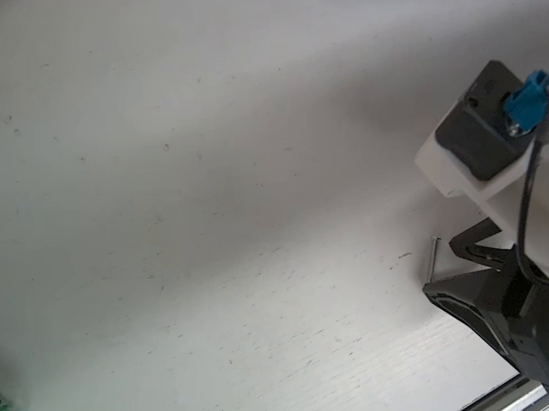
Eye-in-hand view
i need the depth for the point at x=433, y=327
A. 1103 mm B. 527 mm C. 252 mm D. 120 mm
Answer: C. 252 mm
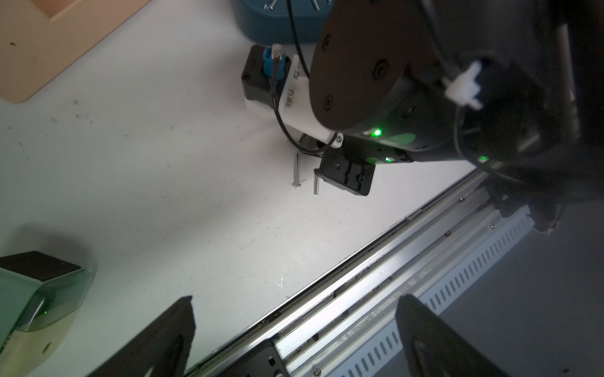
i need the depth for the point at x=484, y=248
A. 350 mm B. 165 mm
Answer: A. 350 mm
